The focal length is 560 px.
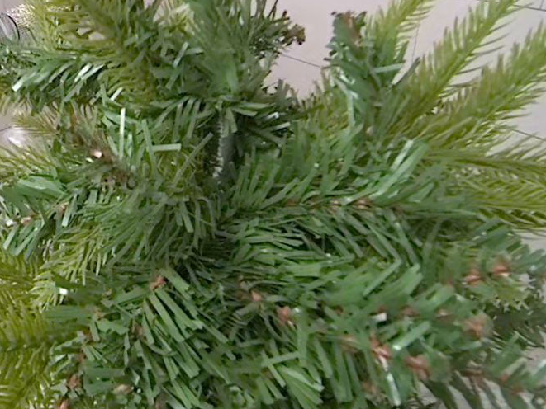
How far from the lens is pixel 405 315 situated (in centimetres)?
17.0

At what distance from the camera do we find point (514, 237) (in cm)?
22.1

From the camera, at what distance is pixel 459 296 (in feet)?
0.576

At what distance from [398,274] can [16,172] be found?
5.25 inches

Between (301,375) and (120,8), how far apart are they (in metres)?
0.114

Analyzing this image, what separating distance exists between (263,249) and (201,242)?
2.3 centimetres

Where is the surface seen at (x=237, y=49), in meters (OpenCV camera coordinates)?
(-0.013, -0.049, 0.189)

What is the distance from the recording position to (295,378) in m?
0.164

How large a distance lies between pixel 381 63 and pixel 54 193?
0.401 ft

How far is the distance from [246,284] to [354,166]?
0.182 ft

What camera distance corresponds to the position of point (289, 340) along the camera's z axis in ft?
0.557

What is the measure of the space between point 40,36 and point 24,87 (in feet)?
0.064

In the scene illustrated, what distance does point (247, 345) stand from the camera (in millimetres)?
175

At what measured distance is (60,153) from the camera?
17.6cm

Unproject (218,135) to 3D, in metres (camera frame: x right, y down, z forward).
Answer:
(-0.021, -0.023, 0.201)

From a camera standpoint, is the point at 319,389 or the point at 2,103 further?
the point at 2,103

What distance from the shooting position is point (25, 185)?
0.179 meters

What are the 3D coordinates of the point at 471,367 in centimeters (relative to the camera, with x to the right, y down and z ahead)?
(4.9, 4.0, 17.1)

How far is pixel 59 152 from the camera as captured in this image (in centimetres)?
17.5
